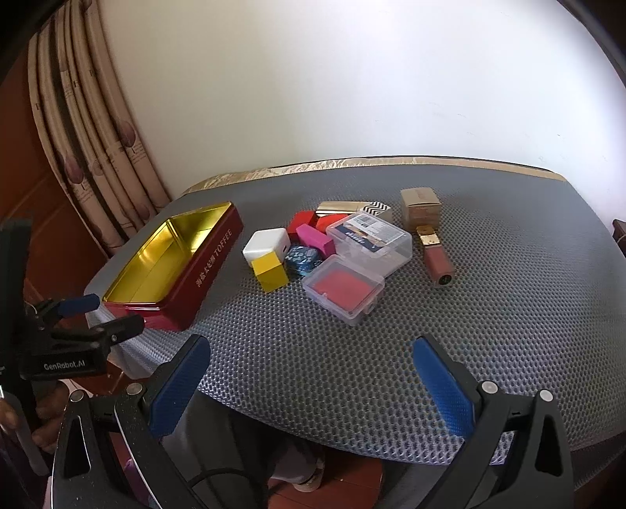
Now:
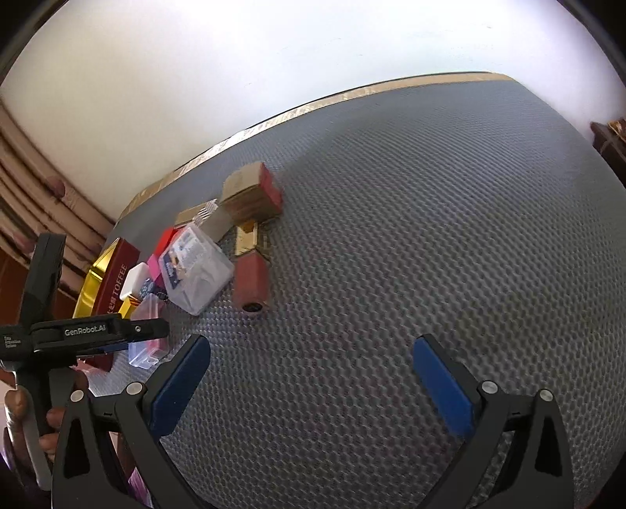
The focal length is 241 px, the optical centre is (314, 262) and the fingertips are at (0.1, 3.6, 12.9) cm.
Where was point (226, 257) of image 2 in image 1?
[412, 243]
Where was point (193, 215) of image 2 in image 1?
[356, 207]
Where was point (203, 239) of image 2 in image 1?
[392, 225]
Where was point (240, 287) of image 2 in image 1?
[437, 265]
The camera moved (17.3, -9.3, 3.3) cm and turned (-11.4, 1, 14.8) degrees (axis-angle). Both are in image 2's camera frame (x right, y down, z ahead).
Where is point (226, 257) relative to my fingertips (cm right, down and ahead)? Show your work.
Same point in image 1: (412, 243)
Lens distortion: small
With the camera's turn undone = (412, 243) rotated by (11.4, -1, -14.8) degrees = (397, 169)
Shift in x = 397 - 226 = 171 px
Pixels from centre = 397 - 314 = 83 px
Depth = (focal length · move right - pixels from centre · move ahead) / shift = (241 · 17.3 - 83 · 3.3) / 171 = (4169.3 - 273.9) / 171 = 3895.4 / 171 = 22.8 cm
Right of the camera ≈ -8.7 cm
Down from the camera ≈ -0.5 cm
Offset = (right, down, depth) - fingertips = (-8.7, -0.5, 22.8) - (0.1, 3.6, 12.9) = (-8.8, -4.1, 9.9) cm
Between the fingers? no
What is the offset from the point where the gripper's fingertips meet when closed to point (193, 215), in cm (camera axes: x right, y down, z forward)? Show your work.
Same point in image 1: (356, 207)
Lens distortion: too large to triangulate
Depth by eye ≈ 27.7 cm
Right of the camera ≈ -15.5 cm
Down from the camera ≈ -6.0 cm
Offset = (right, down, depth) - fingertips = (-15.5, -6.0, 27.7) - (0.1, 3.6, 12.9) = (-15.6, -9.6, 14.8) cm
Between the fingers? no
